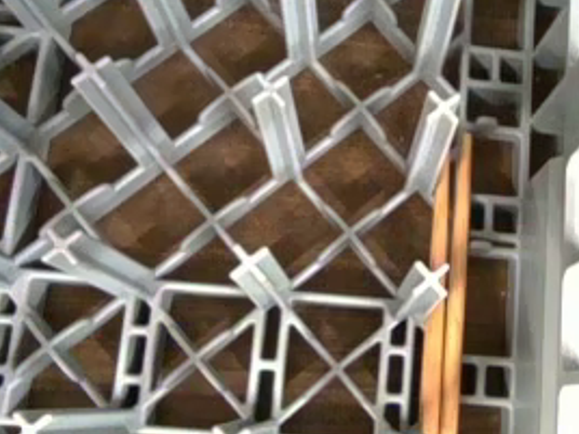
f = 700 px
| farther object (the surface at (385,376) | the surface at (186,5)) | the surface at (186,5) |
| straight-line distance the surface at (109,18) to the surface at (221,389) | 16.9cm |
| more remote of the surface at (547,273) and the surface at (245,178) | the surface at (245,178) |
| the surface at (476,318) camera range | 28.2cm |
